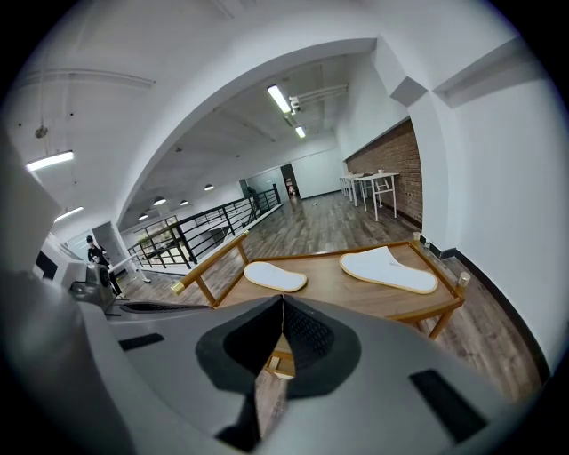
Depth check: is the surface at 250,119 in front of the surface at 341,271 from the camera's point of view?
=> nope
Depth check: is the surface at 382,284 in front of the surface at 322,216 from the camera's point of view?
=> yep
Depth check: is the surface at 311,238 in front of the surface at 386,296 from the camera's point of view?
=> nope
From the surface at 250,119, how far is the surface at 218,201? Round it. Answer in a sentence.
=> The real-world distance between the surface at 250,119 and the surface at 218,201 is approximately 3.1 m.
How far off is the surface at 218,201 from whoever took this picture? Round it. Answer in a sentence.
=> By my estimate, the surface at 218,201 is 4.8 m from the camera.
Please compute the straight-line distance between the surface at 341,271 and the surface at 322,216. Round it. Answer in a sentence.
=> From the surface at 341,271 to the surface at 322,216 it is 3.0 m.
